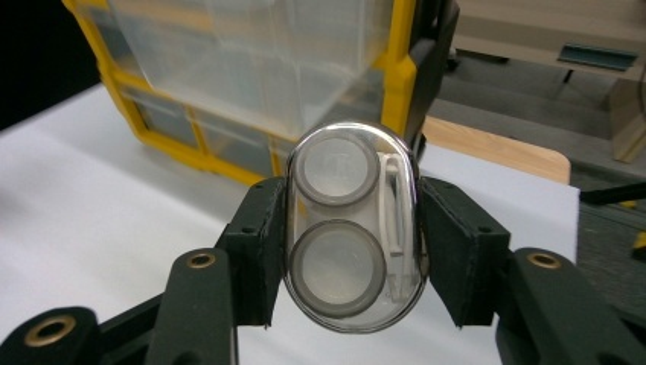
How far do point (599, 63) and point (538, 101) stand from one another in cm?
49.4

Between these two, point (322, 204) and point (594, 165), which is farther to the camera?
point (594, 165)

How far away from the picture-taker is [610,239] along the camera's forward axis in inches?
43.19

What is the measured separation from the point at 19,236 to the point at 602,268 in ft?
4.608

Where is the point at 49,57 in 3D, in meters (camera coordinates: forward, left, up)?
(1.192, 0.990, 0.455)

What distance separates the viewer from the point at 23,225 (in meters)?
0.398

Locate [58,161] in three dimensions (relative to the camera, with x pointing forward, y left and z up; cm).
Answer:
(48.2, 38.7, 3.0)

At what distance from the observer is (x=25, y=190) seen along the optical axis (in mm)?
441

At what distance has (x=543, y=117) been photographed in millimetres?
1569

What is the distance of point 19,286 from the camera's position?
34.2 cm

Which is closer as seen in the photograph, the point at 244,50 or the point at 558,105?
the point at 244,50

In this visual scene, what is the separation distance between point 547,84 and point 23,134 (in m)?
2.163

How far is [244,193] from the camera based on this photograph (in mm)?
424

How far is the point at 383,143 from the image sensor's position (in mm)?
89

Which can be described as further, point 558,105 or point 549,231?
point 558,105

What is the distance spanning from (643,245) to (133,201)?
1.430m

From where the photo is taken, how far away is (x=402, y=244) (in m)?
0.081

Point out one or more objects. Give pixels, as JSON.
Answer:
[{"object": "small clear oval case", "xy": [351, 225]}]
